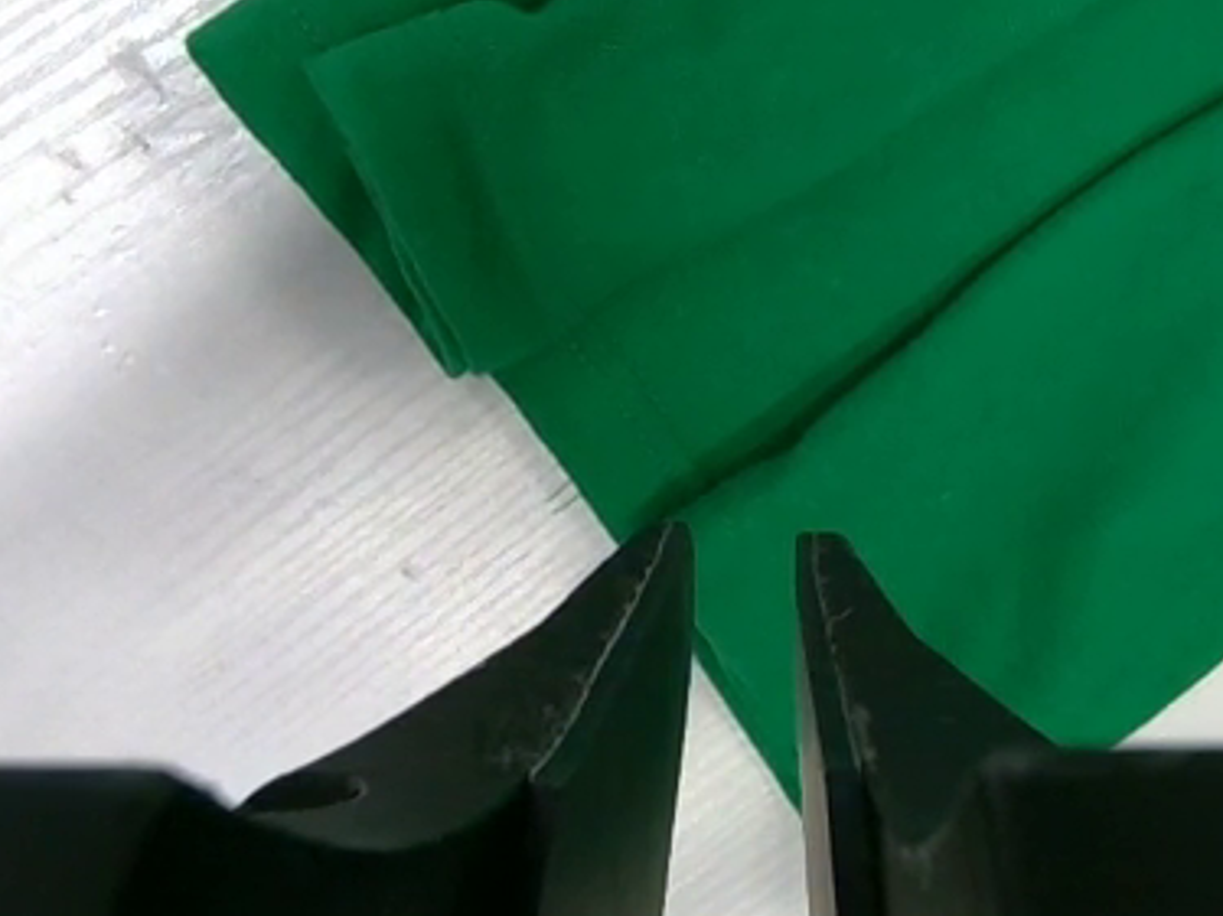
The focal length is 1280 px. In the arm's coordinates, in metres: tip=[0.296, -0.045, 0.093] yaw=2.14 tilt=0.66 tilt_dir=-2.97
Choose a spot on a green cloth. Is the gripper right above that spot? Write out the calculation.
Green cloth: at (1068, 96)
Going straight down, the gripper lands at: (634, 396)
Error right in the image ≈ 0.077 m
Error up in the image ≈ 0.049 m
Image right, in the arm's axes = (cos(yaw), sin(yaw)) = (cos(2.14), sin(2.14)) = (-0.539, 0.842)
Image up, in the arm's axes = (-sin(yaw), cos(yaw)) = (-0.842, -0.539)
Move = error right * image right + error up * image up = 0.077 * (-0.539, 0.842) + 0.049 * (-0.842, -0.539) = (-0.083, 0.038) m
Target = tip + move = (0.296, -0.045) + (-0.083, 0.038) = (0.213, -0.007) m
Length of the move = sqrt((-0.083)^2 + 0.038^2) = 0.091 m
Lined up (within 0.02 m)? 0.091 >= 0.02, so no
